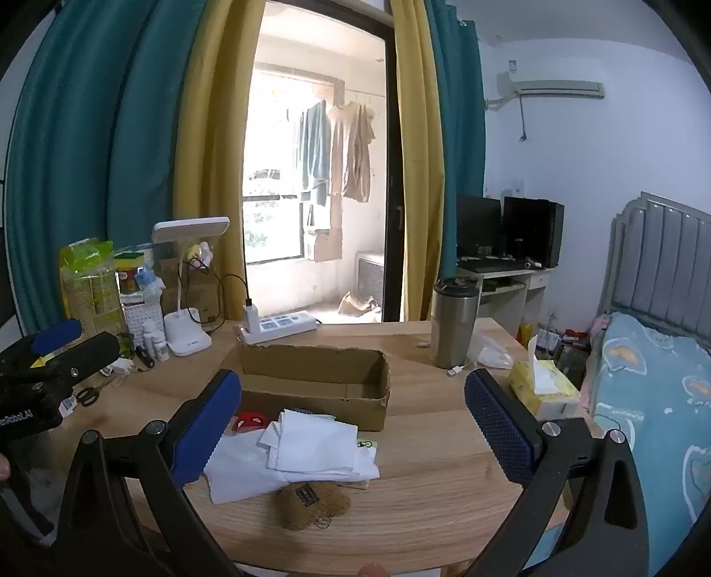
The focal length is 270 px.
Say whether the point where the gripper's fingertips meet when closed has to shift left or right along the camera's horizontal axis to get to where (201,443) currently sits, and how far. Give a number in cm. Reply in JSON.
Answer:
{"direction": "left", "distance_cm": 5.1}

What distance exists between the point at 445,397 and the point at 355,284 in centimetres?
262.7

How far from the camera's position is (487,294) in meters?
1.330

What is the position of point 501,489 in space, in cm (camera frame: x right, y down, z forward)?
(18.1, 24.1, 22.7)

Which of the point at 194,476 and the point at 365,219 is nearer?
the point at 194,476

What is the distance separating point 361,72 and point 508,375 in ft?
8.033

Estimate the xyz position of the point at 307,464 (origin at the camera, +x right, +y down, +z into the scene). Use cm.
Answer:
(-4.7, 18.9, 25.0)

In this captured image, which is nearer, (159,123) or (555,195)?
(159,123)

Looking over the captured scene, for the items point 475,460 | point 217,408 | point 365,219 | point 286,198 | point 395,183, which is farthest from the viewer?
point 365,219

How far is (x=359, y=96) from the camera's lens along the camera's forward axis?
1.742 metres

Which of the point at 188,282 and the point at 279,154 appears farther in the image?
the point at 279,154

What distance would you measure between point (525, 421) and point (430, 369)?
459 mm

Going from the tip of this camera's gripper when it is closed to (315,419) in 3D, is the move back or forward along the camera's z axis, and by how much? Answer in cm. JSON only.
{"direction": "forward", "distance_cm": 17.8}

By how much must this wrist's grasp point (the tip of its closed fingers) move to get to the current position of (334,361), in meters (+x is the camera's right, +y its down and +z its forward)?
(-0.030, 0.085, 0.325)

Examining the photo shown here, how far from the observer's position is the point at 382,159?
1.743m

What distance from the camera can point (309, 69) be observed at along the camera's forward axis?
166.7cm

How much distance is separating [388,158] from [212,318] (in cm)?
111.6

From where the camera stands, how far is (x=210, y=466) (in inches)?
9.60

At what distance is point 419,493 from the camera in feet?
0.806

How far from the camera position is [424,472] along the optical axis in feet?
0.909

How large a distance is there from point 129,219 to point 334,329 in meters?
0.697

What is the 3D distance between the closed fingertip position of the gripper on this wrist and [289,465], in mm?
202

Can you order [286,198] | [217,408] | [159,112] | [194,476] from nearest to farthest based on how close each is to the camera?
[194,476], [217,408], [159,112], [286,198]

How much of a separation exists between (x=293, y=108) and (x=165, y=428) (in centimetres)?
217.3

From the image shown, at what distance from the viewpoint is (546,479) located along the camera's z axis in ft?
0.140

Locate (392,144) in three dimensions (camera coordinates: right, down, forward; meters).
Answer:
(0.209, -0.752, 1.258)

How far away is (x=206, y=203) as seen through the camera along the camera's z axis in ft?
2.337
